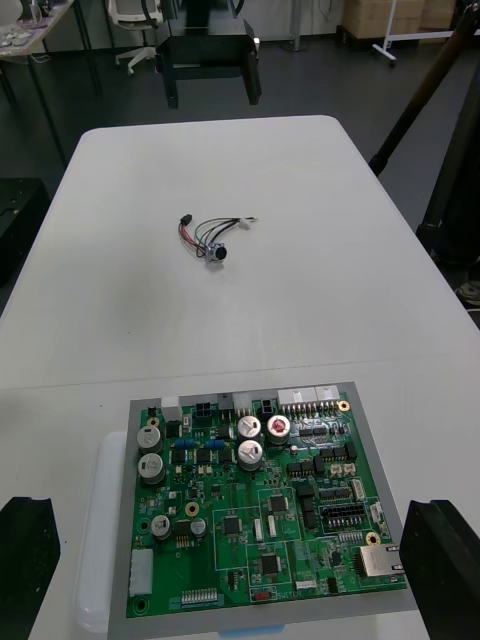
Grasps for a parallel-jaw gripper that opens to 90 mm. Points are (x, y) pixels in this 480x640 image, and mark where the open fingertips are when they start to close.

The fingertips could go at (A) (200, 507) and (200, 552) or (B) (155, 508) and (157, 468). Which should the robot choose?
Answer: A

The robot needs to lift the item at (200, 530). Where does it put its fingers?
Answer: [[150, 508], [211, 553]]

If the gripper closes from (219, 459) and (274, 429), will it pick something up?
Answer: No

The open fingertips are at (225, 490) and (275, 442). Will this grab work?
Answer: No

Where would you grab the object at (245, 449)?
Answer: [[245, 488], [251, 409]]

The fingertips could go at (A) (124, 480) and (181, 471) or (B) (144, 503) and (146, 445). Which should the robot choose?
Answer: A

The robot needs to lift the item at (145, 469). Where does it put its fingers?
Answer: [[118, 477], [187, 464]]

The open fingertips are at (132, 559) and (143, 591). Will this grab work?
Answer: No

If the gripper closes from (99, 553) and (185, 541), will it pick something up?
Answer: No

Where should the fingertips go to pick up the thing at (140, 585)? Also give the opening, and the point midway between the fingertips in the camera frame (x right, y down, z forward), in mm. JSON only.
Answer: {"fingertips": [[114, 575], [170, 572]], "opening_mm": 35, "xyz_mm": [-57, 159, 244]}

